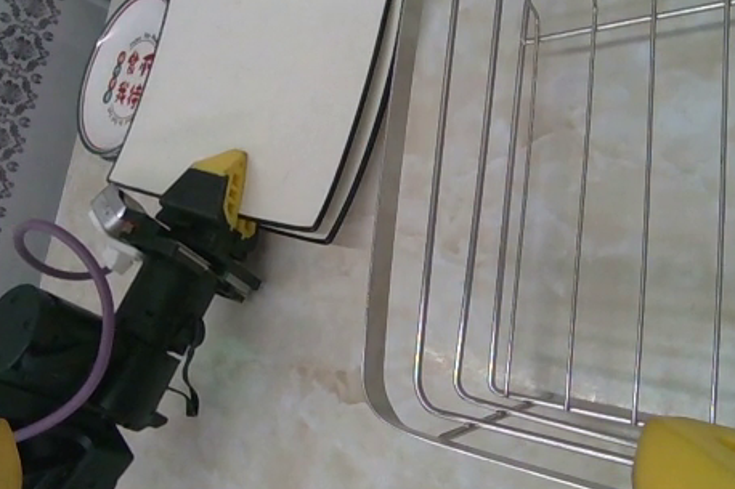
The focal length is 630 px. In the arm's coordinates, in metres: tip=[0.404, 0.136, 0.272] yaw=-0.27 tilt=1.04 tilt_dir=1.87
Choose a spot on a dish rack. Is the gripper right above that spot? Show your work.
Dish rack: at (602, 241)
Spot straight below the gripper: (723, 445)
Gap right in the picture ≈ -0.035 m
Gap up in the picture ≈ 0.100 m
Picture right, in the arm's axes = (cos(yaw), sin(yaw)) = (cos(-0.27), sin(-0.27)) = (0.964, -0.267)
Picture up, in the arm's axes = (-sin(yaw), cos(yaw)) = (0.267, 0.964)
Move = gap right × picture right + gap up × picture up = -0.035 × (0.964, -0.267) + 0.100 × (0.267, 0.964) = (-0.007, 0.106) m
New position = tip + move = (0.404, 0.136) + (-0.007, 0.106) = (0.397, 0.242) m
Length of the move = √((-0.007)² + 0.106²) = 0.106 m
Lined up (within 0.02 m)? 0.106 ≥ 0.02, so no
